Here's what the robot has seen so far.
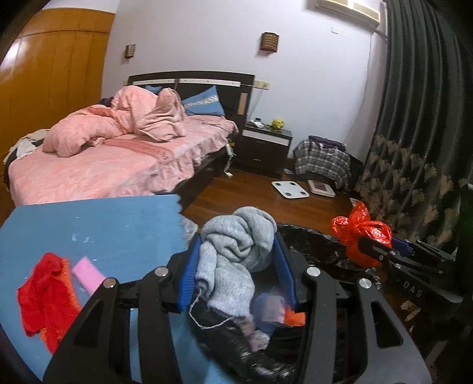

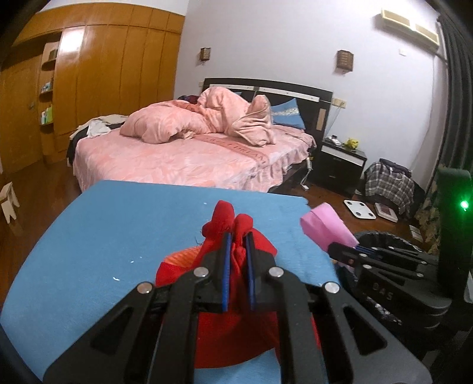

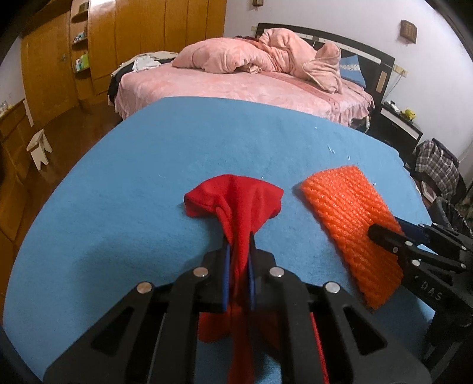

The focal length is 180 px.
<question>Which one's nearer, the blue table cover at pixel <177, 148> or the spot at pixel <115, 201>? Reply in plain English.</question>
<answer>The spot at pixel <115, 201>, I think.</answer>
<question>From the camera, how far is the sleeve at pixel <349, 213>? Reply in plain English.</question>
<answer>The depth is 0.153m.</answer>
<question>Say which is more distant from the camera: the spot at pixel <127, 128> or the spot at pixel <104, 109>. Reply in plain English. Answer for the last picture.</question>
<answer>The spot at pixel <104, 109>.</answer>
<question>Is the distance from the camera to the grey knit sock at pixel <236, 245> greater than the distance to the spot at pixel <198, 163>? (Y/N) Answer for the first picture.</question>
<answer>N</answer>
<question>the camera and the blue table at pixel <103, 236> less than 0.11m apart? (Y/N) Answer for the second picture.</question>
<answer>N</answer>
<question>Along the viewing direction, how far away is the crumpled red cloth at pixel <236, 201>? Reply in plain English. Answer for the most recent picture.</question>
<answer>Maybe 0.121m.</answer>
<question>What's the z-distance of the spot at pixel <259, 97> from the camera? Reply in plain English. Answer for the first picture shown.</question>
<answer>Around 1.869m.</answer>
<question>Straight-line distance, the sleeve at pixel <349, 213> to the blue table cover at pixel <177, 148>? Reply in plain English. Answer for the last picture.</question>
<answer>~0.211m</answer>
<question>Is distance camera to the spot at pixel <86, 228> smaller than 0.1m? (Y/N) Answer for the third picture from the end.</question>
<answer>N</answer>
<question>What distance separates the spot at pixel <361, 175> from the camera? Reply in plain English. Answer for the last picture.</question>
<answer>Approximately 0.185m.</answer>
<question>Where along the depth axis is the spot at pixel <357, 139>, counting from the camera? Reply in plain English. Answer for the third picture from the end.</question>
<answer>1.751m, roughly.</answer>
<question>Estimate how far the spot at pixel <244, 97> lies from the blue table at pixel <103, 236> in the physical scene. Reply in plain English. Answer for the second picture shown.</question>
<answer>Looks like 2.481m.</answer>
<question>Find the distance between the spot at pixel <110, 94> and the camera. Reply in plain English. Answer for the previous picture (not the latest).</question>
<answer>About 2.025m from the camera.</answer>
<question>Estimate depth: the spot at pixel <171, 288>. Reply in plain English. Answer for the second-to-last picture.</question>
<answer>It's roughly 0.064m from the lens.</answer>
